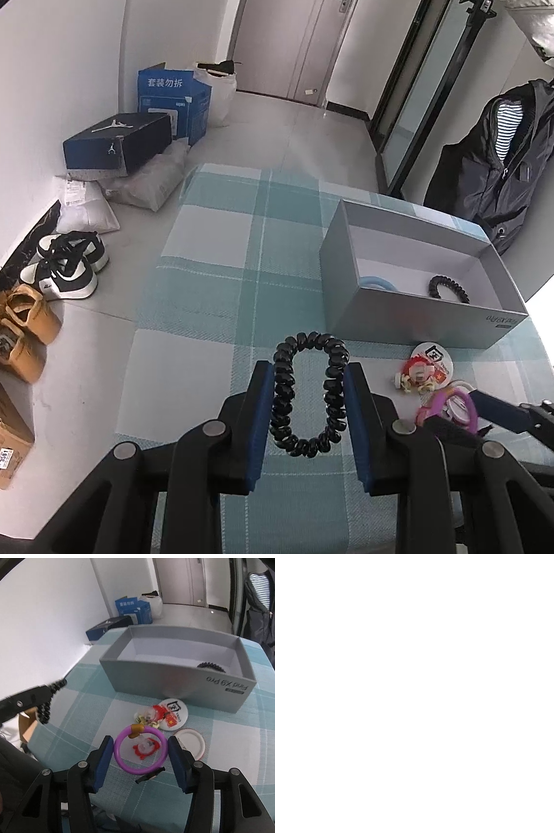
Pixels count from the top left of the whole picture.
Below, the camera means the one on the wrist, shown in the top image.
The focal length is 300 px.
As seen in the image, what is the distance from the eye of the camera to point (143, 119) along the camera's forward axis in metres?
0.874

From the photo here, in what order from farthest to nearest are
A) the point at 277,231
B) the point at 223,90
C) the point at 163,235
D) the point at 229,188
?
1. the point at 223,90
2. the point at 163,235
3. the point at 229,188
4. the point at 277,231

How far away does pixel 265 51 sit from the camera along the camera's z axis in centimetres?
188.2

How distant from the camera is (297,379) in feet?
0.644

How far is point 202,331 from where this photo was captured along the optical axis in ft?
0.674

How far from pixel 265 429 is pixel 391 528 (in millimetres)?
144

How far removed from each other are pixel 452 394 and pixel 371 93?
2496 millimetres

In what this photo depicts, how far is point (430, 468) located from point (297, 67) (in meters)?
2.576

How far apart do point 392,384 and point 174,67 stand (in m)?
1.811

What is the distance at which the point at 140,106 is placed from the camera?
1093 mm

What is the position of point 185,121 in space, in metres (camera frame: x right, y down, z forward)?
(-0.414, -0.684, 1.143)

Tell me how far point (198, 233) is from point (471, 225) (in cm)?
41.0

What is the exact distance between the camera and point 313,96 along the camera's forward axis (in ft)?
6.964

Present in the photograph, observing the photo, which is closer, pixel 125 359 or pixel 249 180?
pixel 249 180

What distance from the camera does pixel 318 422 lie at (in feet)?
0.583

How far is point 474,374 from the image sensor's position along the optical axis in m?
0.222

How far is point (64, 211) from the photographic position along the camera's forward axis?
2.505ft

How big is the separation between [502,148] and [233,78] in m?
1.349

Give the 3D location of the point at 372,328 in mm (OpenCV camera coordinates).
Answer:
(71, 38, 212)

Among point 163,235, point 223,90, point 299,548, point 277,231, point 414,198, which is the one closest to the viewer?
point 299,548

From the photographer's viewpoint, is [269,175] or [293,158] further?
[293,158]

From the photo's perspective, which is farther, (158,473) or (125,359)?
(125,359)

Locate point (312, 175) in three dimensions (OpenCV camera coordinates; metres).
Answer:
(0.152, -0.463, 1.298)
